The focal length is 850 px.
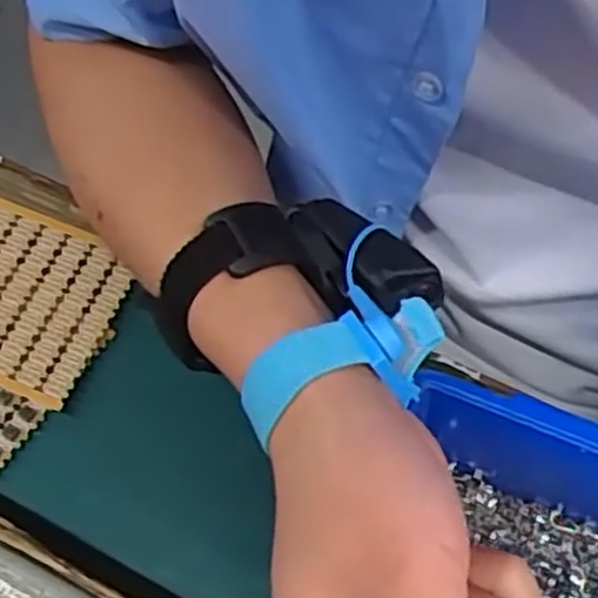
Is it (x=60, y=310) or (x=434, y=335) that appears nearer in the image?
(x=434, y=335)

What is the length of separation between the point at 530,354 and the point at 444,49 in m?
0.178

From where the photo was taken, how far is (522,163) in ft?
1.191

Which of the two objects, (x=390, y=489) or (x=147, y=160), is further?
(x=147, y=160)

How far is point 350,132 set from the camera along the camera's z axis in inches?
14.29

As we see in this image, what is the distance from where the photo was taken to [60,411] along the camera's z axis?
1.226 ft

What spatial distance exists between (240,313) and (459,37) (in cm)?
11.4

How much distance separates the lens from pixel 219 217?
0.314 m

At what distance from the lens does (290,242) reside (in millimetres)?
311

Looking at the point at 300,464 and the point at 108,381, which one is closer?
the point at 300,464

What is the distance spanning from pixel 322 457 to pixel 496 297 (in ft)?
0.593

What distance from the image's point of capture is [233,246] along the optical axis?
1.011ft

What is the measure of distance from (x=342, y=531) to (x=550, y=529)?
0.157 m

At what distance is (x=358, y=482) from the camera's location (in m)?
0.234

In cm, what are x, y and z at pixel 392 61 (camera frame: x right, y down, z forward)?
(3.4, -8.5, 31.8)

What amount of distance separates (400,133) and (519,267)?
0.279ft

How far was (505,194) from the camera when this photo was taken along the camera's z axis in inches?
14.80

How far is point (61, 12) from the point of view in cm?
35.5

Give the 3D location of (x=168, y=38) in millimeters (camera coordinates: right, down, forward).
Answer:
(-53, -106, 354)

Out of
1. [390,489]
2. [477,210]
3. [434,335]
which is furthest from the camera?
[477,210]

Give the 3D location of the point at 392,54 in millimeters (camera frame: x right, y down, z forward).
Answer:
(33, -87, 314)

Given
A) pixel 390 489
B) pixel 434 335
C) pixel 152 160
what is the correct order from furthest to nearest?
pixel 152 160 → pixel 434 335 → pixel 390 489

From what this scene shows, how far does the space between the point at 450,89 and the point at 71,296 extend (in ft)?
0.648
